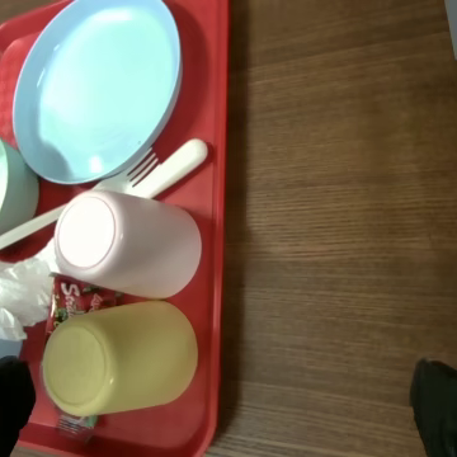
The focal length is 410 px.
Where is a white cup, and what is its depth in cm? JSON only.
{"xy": [126, 236], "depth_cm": 24.0}
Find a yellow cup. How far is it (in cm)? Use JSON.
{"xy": [119, 357], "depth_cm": 23.0}
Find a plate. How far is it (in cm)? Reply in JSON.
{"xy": [100, 75], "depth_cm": 38.1}
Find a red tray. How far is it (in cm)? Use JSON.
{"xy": [170, 429], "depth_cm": 29.4}
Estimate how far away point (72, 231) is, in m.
0.252
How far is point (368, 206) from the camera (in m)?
0.269
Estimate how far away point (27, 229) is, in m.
0.324
